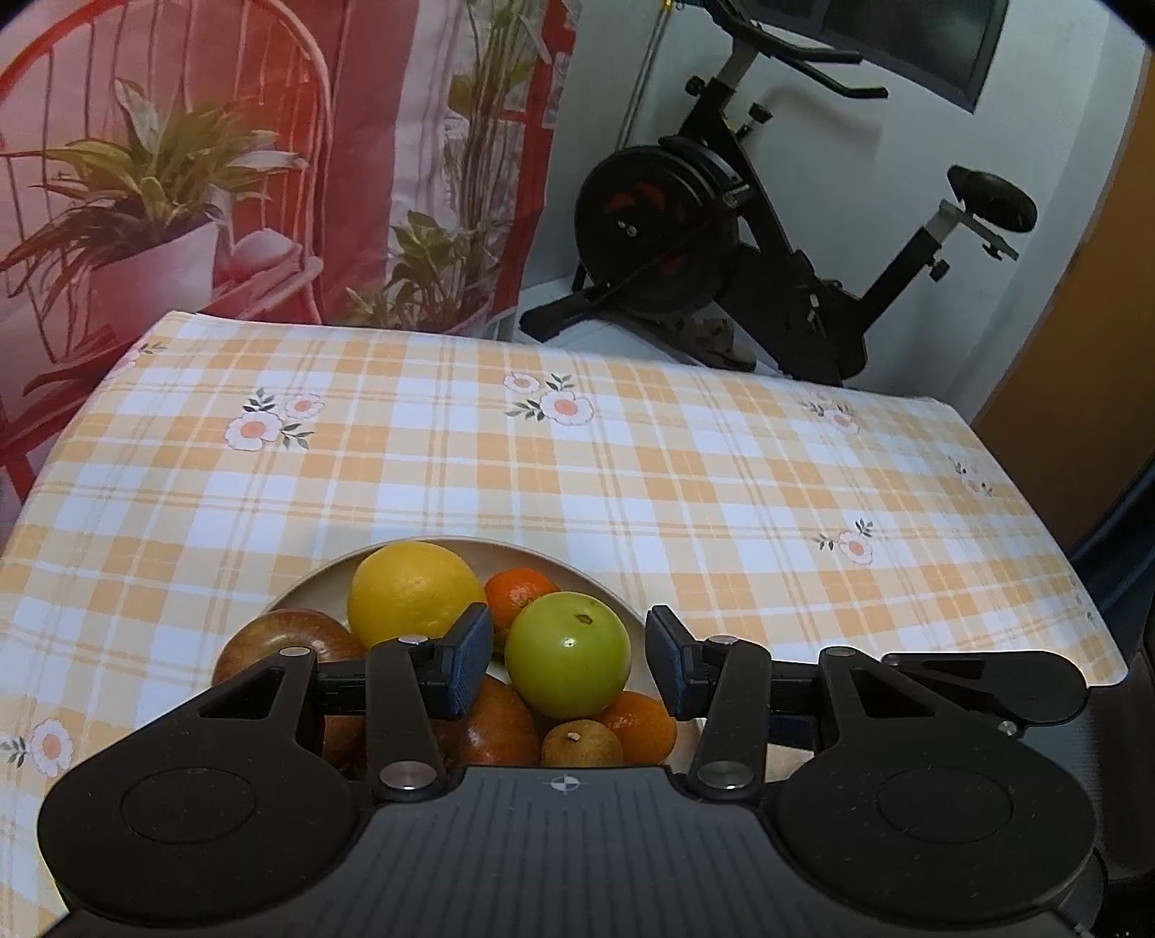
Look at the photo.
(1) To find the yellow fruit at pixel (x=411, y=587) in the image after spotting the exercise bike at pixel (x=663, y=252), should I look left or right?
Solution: left
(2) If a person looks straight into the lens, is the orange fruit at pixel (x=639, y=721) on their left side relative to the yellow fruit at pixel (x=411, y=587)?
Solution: yes
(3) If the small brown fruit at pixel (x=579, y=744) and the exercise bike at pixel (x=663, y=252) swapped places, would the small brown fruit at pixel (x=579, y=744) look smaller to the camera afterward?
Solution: yes
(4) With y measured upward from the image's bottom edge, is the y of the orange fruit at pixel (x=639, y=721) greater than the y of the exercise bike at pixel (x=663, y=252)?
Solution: no
